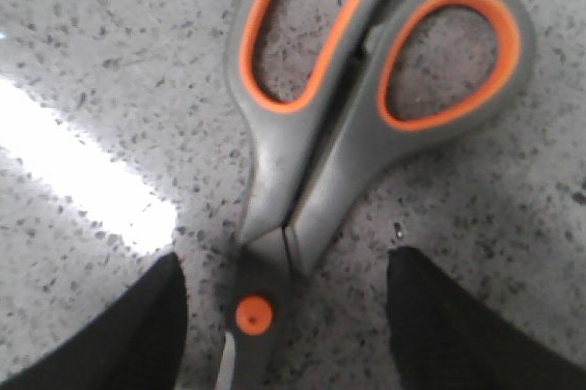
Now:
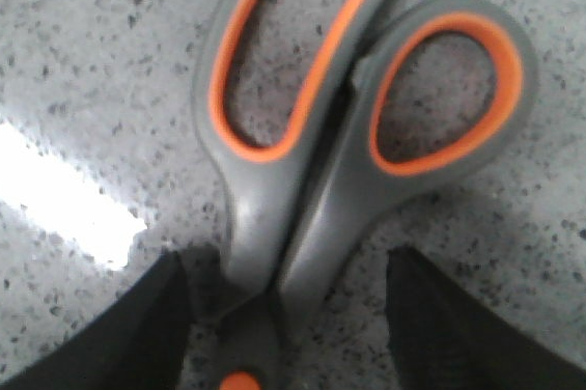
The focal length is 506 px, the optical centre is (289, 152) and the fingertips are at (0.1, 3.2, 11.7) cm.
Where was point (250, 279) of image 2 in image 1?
[268, 214]
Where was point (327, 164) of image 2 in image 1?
[340, 117]
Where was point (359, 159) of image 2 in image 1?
[369, 113]
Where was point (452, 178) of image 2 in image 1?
[454, 136]
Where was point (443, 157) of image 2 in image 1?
[446, 115]
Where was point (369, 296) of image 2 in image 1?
[374, 241]
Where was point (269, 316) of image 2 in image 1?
[283, 249]
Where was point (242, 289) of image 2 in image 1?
[260, 222]
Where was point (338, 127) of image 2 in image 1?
[352, 86]
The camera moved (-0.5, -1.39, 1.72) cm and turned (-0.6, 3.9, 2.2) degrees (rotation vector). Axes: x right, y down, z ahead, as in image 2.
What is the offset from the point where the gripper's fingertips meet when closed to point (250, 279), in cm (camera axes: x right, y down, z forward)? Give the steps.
Same point in image 1: (268, 214)
Lens distortion: small
Without the rotation = (268, 214) rotated by (0.6, -3.9, -2.2) degrees = (236, 210)
Parallax in y = 210 - 279 = -69 px
Pixels from centre = 210 - 152 = 58 px
Depth = (focal length * move down - pixels from centre * move ahead) / parallax = (506 * (-1.39) - 58 * 1.72) / (-69) = (-703.34 - 99.76) / (-69) = -803.1 / (-69) = 11.6 cm
Right of the camera = (x - centre x) * depth / focal length = (250 - 289) * 11.6 / 506 = -0.9 cm
Down from the camera = (y - centre y) * depth / focal length = (279 - 152) * 11.6 / 506 = 2.9 cm
From the fingertips = (right, down, depth) - fingertips = (-0.9, 2.9, 11.6) - (0.1, 3.2, 11.7) = (-1.0, -0.3, -0.1) cm
Between the fingers? yes
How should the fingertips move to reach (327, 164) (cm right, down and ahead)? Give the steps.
Same point in image 1: (340, 117)
Lens distortion: small
Without the rotation = (340, 117) rotated by (0.6, -3.9, -2.2) degrees = (304, 111)
Parallax in y = 111 - 164 = -53 px
Pixels from centre = 111 - 152 = -41 px
Depth = (focal length * move down - pixels from centre * move ahead) / parallax = (506 * (-1.39) - (-41) * 1.72) / (-53) = (-703.34 - (-70.52)) / (-53) = -632.82 / (-53) = 11.9 cm
Right of the camera = (x - centre x) * depth / focal length = (327 - 289) * 11.9 / 506 = 0.9 cm
Down from the camera = (y - centre y) * depth / focal length = (164 - 152) * 11.9 / 506 = 0.3 cm
From the fingertips = (right, down, depth) - fingertips = (0.9, 0.3, 11.9) - (0.1, 3.2, 11.7) = (0.8, -2.9, 0.2) cm
Between the fingers? no
